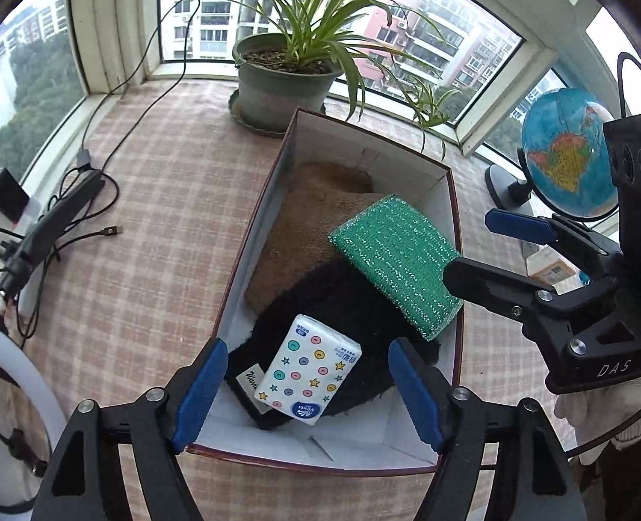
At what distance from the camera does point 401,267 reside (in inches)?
7.69

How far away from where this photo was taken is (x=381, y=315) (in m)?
0.20

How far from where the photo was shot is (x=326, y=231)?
23.5 cm

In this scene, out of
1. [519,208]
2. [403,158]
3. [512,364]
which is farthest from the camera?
[519,208]

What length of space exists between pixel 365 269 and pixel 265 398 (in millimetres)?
124

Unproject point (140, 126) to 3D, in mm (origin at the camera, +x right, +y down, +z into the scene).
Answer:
(-275, -212, 298)

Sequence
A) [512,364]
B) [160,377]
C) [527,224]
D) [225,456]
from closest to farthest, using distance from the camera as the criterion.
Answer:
[225,456], [527,224], [160,377], [512,364]

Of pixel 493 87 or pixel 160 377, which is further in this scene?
pixel 493 87

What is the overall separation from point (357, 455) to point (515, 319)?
0.17m

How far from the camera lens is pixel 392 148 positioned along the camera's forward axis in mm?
262

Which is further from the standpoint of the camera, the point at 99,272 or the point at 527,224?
the point at 99,272

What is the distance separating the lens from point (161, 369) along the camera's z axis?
0.20 metres

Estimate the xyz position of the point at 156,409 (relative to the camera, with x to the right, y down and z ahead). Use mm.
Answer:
(-49, 44, 58)

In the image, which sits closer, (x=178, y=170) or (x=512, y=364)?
(x=178, y=170)

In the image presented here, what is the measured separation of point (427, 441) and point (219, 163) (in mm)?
346

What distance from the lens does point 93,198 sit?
237mm

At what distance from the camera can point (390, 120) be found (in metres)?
0.45

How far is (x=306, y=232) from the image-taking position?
0.780 ft

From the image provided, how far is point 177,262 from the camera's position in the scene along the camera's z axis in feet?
0.81

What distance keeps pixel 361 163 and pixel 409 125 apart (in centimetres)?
26.7

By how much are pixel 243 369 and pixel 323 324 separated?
0.258 ft

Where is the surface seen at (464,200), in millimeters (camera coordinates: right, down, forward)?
(262, -110, 417)

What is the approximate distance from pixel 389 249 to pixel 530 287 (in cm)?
13.1
